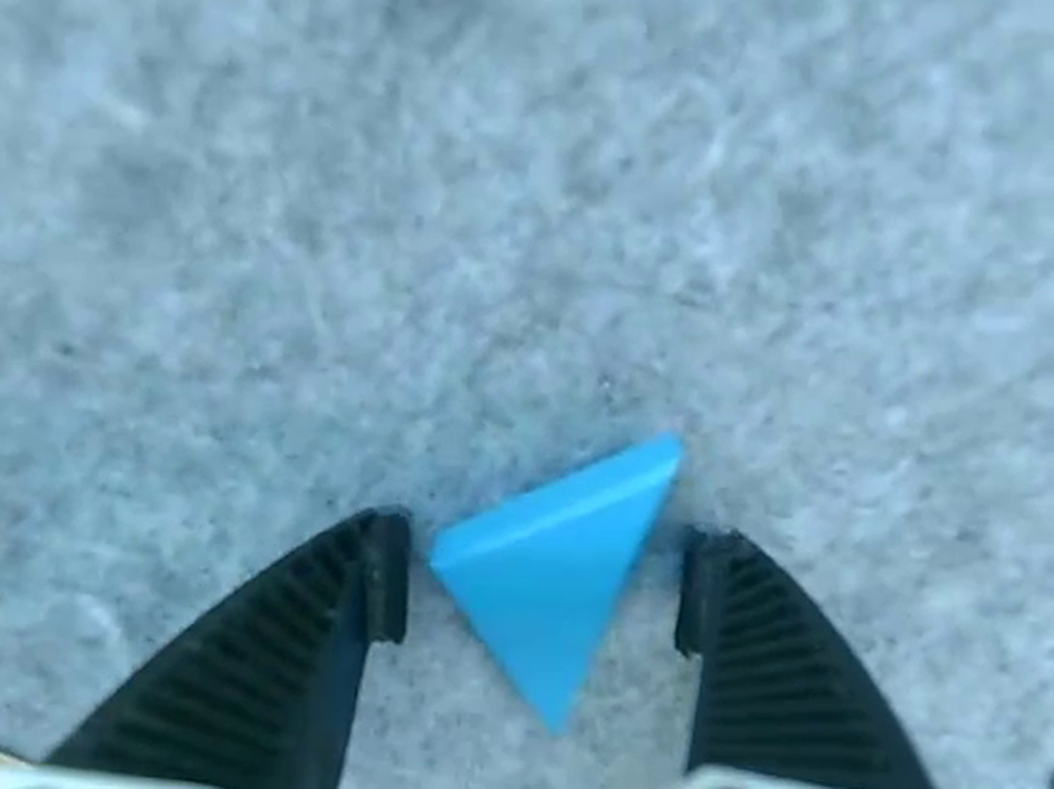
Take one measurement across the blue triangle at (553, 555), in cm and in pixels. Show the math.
Real size: about 2.1 cm
Edge pixels: (471, 518), (621, 586)
Size in pixels = sqrt((621 - 471)^2 + (586 - 518)^2) = 165 px
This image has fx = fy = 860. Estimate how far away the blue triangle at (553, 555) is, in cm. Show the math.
Depth = focal length * real size / size in pixels = 860 * 2.1 / 165 = 10.9 cm
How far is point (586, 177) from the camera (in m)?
0.09
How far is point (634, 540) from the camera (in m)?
0.11
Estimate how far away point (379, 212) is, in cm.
9.7
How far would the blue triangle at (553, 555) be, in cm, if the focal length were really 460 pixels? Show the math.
Depth = focal length * real size / size in pixels = 460 * 2.1 / 165 = 5.9 cm
